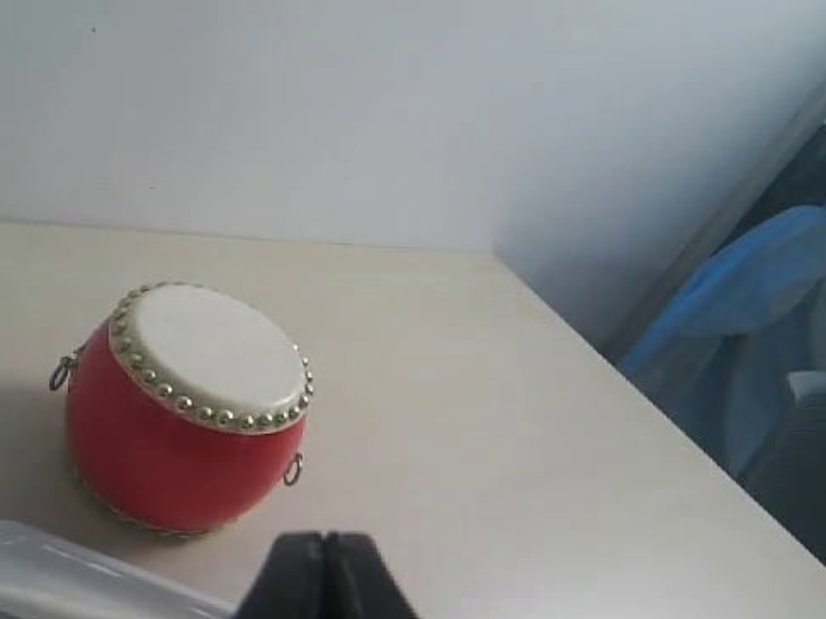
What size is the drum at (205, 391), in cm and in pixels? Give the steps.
Actual size ≈ 14.5 cm
Edges: (100, 497), (274, 323)
Size in pixels = √((274 - 100)² + (497 - 323)²) = 246 px
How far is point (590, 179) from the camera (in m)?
1.10
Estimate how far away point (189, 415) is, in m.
0.43
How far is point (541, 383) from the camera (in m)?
0.89
